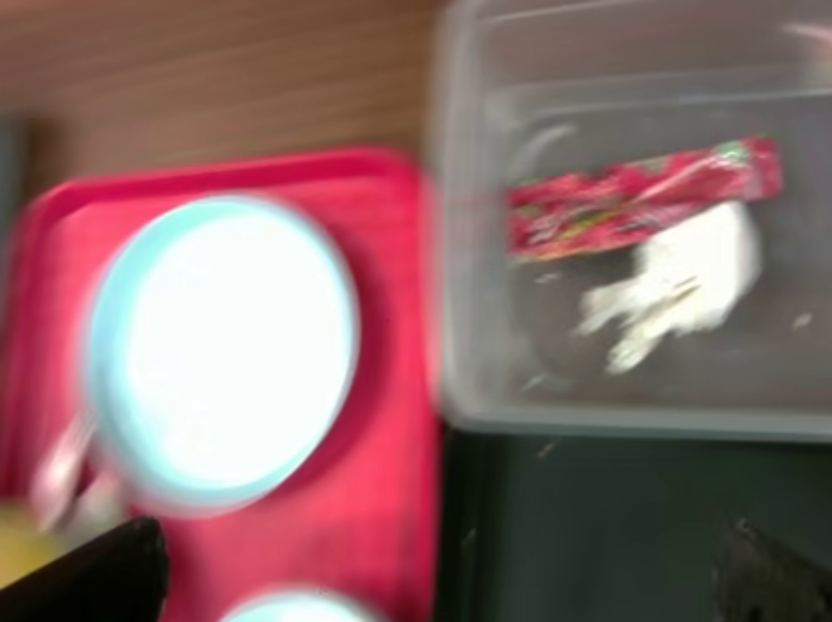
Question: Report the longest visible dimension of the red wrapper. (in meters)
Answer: Approx. 0.134 m

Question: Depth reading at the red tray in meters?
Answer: Approx. 0.338 m

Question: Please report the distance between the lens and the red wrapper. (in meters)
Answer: Approx. 0.314 m

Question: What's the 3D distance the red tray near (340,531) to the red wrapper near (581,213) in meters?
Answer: Approx. 0.220 m

